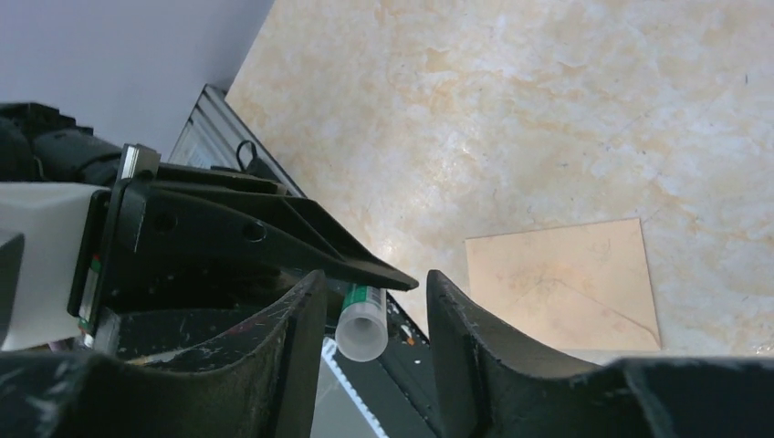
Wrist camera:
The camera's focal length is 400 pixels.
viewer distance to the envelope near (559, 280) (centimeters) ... 37
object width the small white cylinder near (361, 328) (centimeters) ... 2
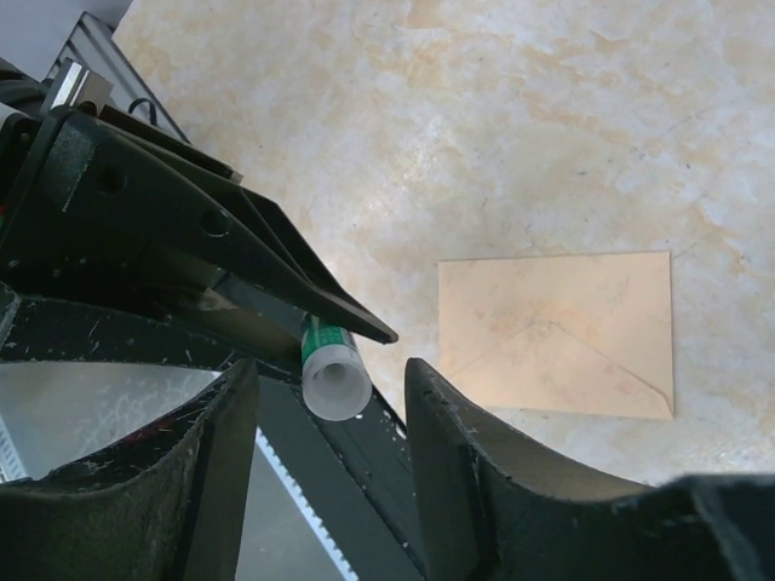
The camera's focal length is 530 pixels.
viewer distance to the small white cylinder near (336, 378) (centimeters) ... 15
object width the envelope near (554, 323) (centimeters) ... 11
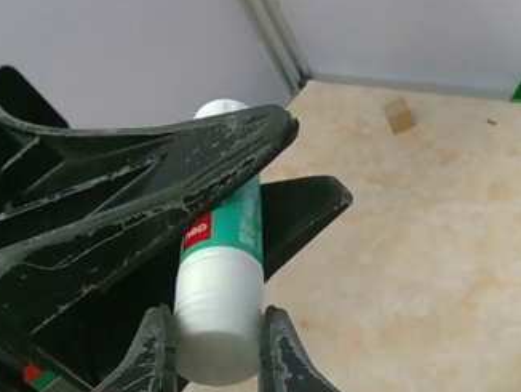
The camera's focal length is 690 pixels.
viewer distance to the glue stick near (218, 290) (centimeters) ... 14
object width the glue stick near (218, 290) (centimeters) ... 2
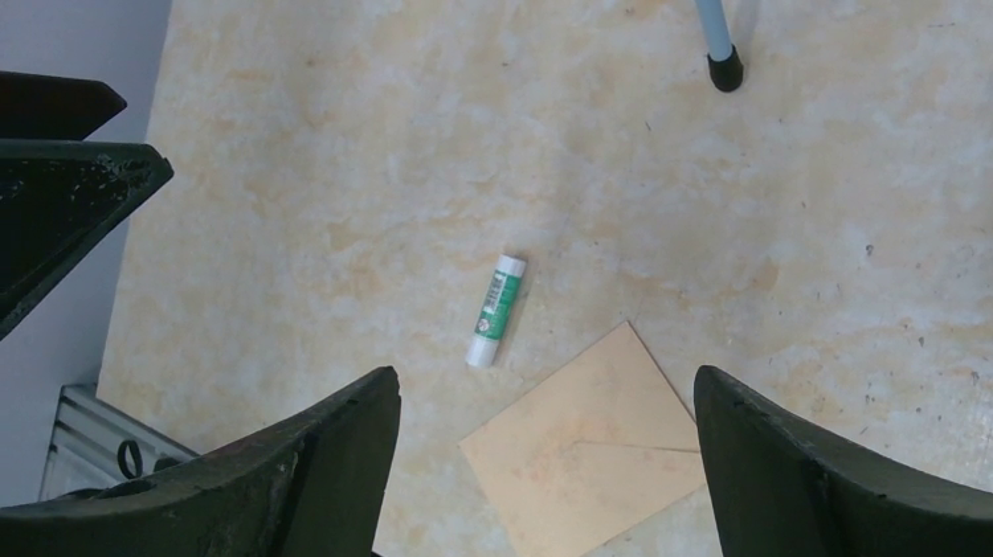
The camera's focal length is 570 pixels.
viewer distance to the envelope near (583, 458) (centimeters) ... 38
